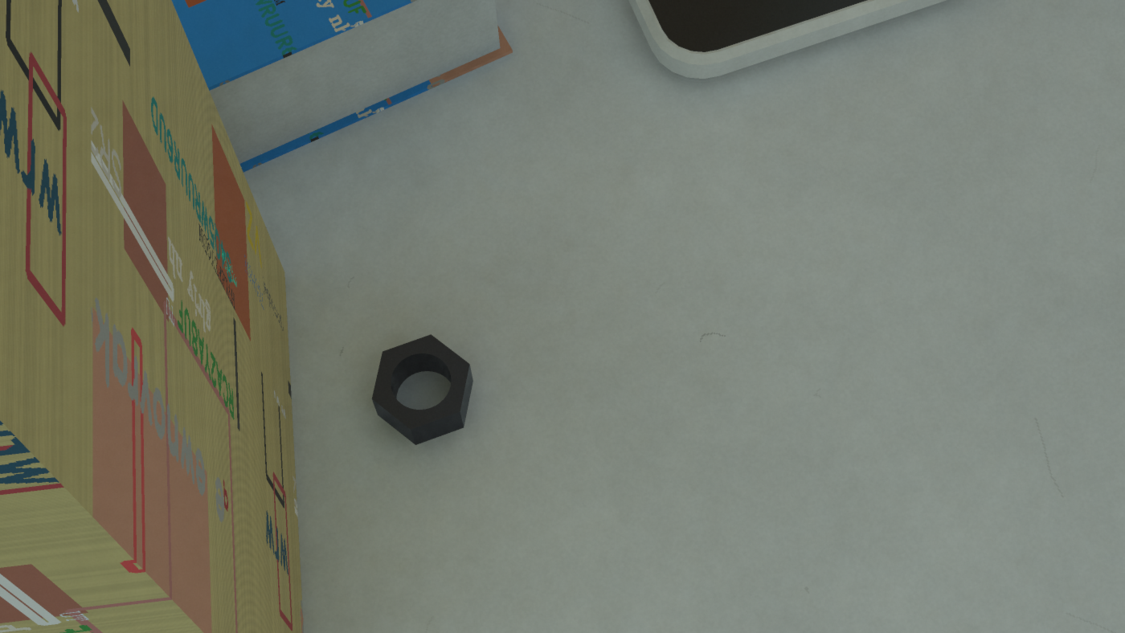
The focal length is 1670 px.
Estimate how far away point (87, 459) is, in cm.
16.4
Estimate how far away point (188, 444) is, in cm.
21.2
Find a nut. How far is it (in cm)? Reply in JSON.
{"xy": [414, 363], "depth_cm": 30.5}
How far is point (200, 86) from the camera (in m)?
0.250
